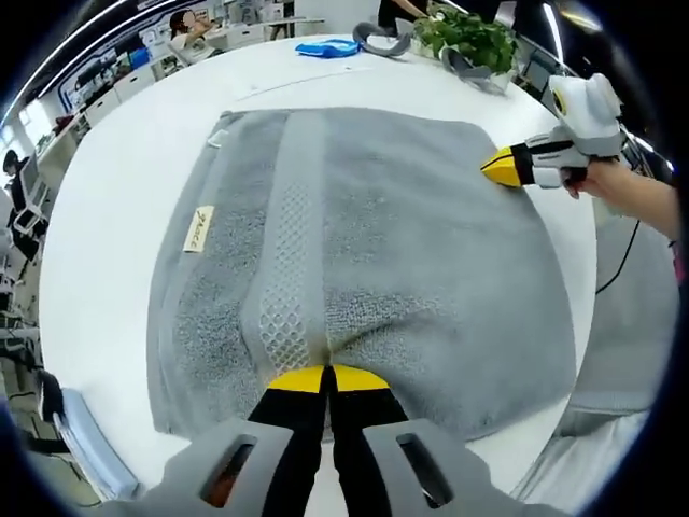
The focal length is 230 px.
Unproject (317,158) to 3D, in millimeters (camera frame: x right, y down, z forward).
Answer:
(-15, -82, 169)

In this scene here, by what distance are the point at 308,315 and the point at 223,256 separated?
0.071 metres

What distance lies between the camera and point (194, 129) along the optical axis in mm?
228

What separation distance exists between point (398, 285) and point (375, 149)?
11.8 cm

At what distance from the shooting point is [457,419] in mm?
98

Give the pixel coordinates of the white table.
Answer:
(118, 215)

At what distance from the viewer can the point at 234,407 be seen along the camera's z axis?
99 mm

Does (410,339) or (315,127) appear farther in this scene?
(315,127)

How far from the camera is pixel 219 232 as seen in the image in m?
0.147

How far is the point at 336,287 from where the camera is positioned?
12.7 cm

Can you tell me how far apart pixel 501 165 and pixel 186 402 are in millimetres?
330

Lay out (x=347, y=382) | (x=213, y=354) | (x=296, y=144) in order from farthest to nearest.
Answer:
(x=296, y=144) → (x=213, y=354) → (x=347, y=382)

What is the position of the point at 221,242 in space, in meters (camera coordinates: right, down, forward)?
(-0.079, -0.013, 0.143)

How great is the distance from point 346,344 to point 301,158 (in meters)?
0.141

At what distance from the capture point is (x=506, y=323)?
119 millimetres

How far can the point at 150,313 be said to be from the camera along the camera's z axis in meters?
0.120

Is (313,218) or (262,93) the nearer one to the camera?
(313,218)

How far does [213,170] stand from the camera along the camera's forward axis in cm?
17.8

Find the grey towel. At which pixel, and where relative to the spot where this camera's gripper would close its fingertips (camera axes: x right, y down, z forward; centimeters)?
(366, 248), offset (2.1, -5.9, 1.7)
